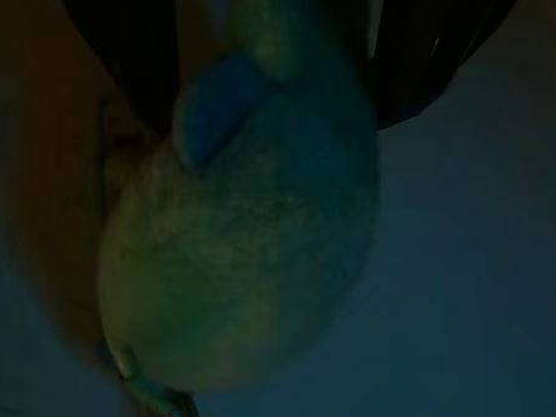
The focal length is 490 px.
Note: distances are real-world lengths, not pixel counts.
**What distance separates the spot at pixel (284, 181) from the spot at pixel (146, 268)?**
About 1.0 inches.

**What's the depth to the spot at pixel (125, 251)?**
About 3.0 inches.

**Are the camera and the spot at pixel (284, 181) less than 7 inches apart? True or false?**
True.

